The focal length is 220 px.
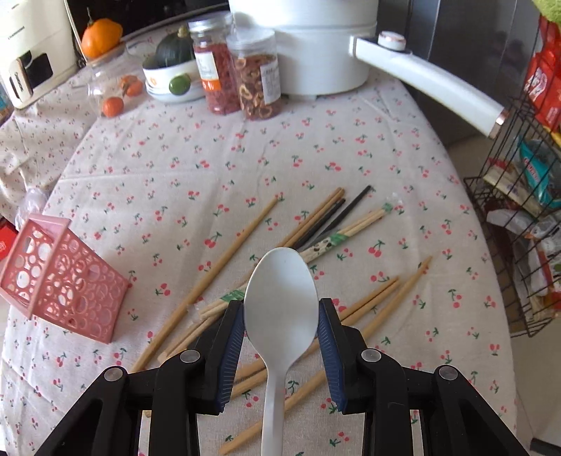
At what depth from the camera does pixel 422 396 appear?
6.0 centimetres

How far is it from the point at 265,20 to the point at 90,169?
12.81 inches

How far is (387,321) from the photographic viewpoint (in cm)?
18.8

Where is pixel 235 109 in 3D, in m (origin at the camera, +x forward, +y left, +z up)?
(0.341, 0.068, 0.183)

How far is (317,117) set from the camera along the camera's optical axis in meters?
0.325

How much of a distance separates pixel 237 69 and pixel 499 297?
0.384 metres

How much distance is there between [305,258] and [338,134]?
0.590 feet

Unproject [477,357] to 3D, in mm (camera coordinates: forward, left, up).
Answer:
(155, -167, -103)

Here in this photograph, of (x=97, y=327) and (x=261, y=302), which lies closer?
(x=261, y=302)

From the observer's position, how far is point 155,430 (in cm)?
4.5

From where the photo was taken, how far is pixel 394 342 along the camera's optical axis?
0.178m

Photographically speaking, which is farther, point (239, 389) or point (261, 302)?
point (239, 389)

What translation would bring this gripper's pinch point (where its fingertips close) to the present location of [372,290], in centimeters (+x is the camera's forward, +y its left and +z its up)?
(7.5, -7.5, -0.9)

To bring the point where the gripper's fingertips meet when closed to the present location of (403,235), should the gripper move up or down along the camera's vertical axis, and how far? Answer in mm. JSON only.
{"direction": "up", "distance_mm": 37}

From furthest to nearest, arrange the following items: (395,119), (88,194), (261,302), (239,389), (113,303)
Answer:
(395,119)
(88,194)
(113,303)
(239,389)
(261,302)

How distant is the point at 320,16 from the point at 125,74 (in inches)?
14.40

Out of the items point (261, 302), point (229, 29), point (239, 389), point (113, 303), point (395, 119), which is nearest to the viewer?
point (261, 302)

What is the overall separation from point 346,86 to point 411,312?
31.6 centimetres

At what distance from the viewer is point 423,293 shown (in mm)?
196

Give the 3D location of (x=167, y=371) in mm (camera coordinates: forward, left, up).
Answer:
(67, 36, -42)

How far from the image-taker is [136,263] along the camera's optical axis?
23.0cm

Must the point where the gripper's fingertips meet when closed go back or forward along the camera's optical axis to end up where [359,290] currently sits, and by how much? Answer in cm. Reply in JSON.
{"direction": "forward", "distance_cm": 7.6}

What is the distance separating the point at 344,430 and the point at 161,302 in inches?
7.25

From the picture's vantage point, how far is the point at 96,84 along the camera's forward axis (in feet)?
1.051

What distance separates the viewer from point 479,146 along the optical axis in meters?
0.731

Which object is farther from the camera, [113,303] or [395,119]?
[395,119]

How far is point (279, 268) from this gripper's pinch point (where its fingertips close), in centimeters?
2.0
